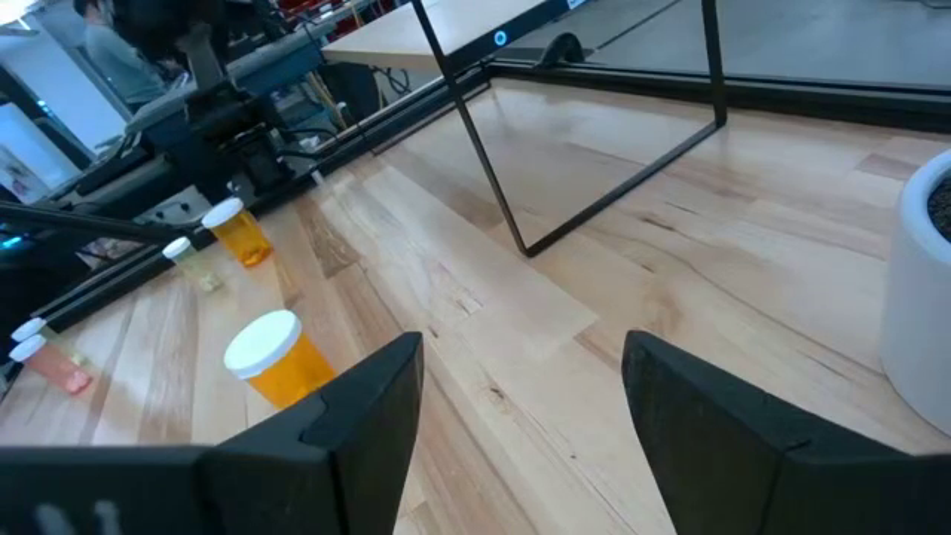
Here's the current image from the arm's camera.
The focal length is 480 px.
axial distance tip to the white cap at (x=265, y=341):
5.5 inches
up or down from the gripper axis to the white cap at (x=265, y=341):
down
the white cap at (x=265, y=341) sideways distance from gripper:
5.2 inches to the left
